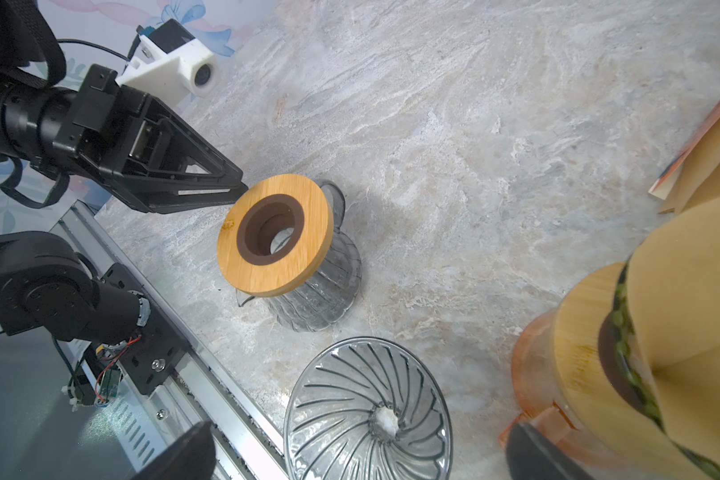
Toward the round wooden collar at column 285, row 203: must the brown paper coffee filter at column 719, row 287 shift left or right in the frame?
Left
Which way, closer to the camera or farther from it, must the brown paper coffee filter be carried to arrive at the round wooden collar?
Farther
For reaching the brown paper coffee filter, does the round wooden collar go up or down in the picture?
Down
Given a maximum jaw aperture of 0.06 m, is the round wooden collar too wide to be grasped between the jaws? (yes/no)
Yes
